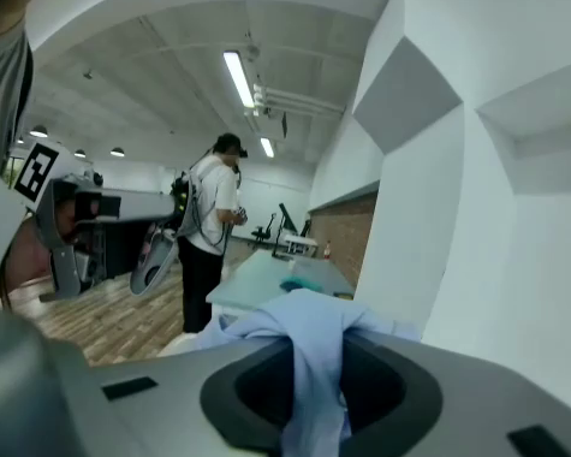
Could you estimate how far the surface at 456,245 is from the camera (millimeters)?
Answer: That's 228 mm.
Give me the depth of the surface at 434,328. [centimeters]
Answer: 23.7 cm from the camera.
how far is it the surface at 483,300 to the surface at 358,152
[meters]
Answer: Roughly 1.176 m in a straight line.
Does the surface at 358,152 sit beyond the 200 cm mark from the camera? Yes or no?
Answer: No
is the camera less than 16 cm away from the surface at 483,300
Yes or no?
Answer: No
